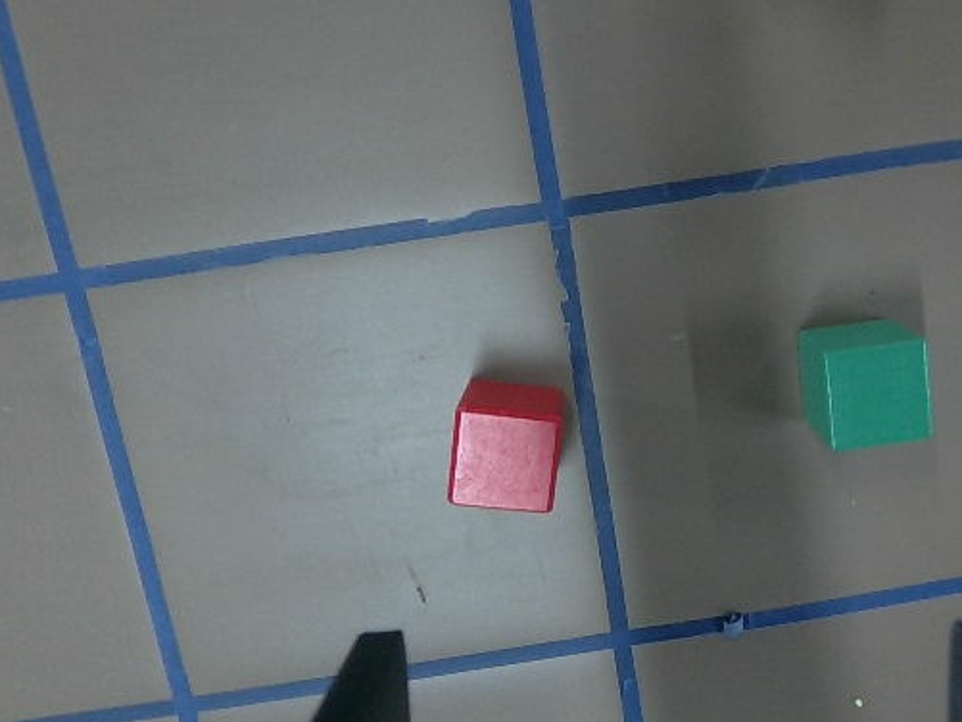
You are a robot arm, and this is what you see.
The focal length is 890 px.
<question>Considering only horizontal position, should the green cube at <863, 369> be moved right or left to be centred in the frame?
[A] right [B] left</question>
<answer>[B]</answer>
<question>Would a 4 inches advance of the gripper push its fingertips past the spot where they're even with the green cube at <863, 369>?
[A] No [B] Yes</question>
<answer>[A]</answer>
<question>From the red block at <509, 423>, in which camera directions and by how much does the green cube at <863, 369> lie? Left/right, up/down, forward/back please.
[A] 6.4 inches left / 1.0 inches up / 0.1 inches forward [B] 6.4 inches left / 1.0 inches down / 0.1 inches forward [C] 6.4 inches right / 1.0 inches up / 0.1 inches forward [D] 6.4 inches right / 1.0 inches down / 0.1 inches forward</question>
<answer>[C]</answer>
